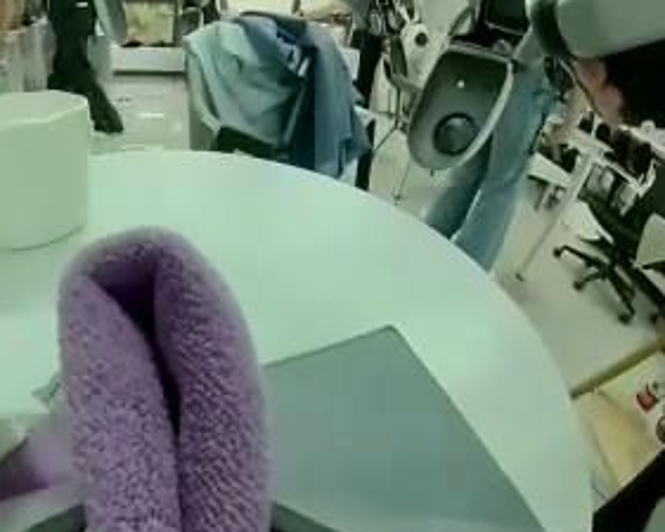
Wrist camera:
[request] The cloth at (166, 476): less than 100 mm from camera? Answer in JSON.
[reply] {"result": true}
[request] Looking at this photo, what's the depth of pixel (72, 336)? (Unit: millimetres) Answer in JSON.
[reply] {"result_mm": 56}
[request] I'd like to know the distance between the notebook at (415, 433) and the cloth at (166, 476). (Unit: millimetres) Answer in JSON.
[reply] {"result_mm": 128}
[request] Tell me the distance from the camera to pixel (204, 135). (Unit: millimetres) Answer in JSON.
[reply] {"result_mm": 642}
